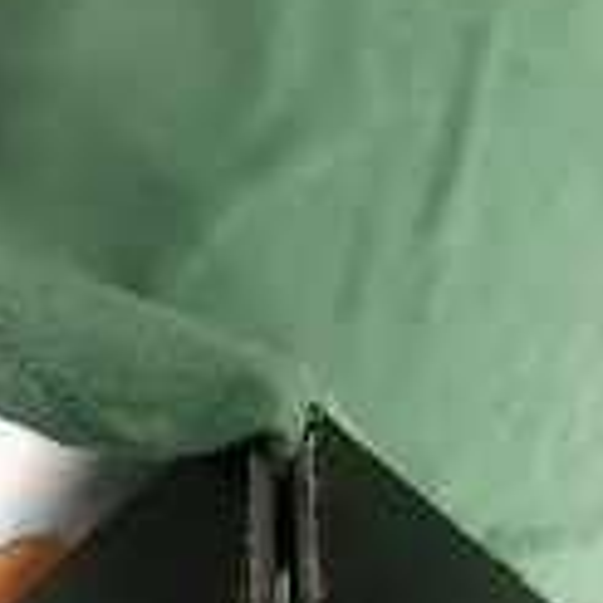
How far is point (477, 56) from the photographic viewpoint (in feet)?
0.883

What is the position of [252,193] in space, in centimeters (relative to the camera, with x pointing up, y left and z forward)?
(2.1, 1.0, 22.9)

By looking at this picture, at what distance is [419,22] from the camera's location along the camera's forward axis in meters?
0.250

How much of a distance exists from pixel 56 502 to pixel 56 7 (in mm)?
91

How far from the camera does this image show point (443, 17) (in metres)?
0.256

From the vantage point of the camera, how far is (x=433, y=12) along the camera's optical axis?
253 millimetres

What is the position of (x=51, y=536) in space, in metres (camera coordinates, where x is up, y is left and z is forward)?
(-0.044, 0.047, 0.221)

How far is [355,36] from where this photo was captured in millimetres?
237

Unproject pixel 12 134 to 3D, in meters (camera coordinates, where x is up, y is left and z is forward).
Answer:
(0.026, 0.046, 0.185)

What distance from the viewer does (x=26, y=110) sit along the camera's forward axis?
18.6 centimetres

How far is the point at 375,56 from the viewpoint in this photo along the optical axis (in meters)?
0.243

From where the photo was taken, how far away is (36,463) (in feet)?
0.695

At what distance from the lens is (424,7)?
250 mm
